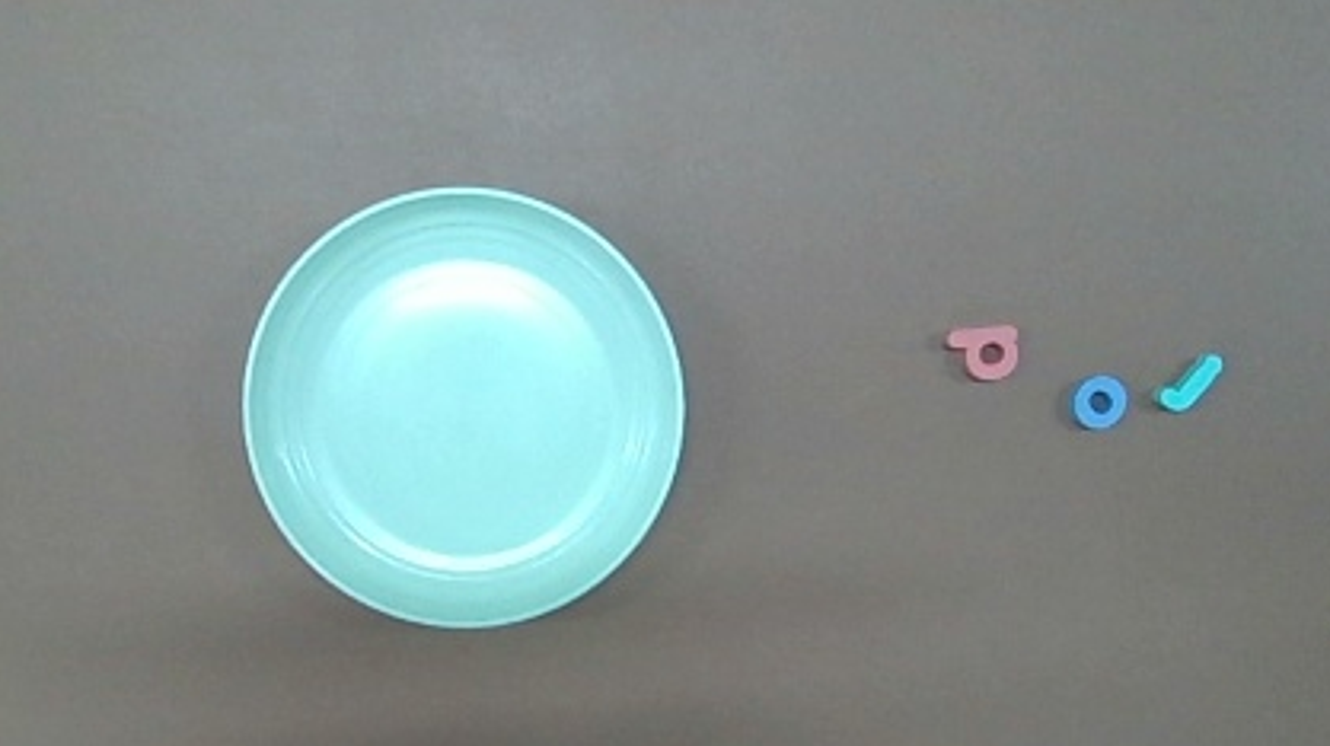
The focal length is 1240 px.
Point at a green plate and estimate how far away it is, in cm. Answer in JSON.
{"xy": [460, 374], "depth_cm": 57.2}
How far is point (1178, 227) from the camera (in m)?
0.570
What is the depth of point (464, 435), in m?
0.576
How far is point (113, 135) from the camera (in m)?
0.558
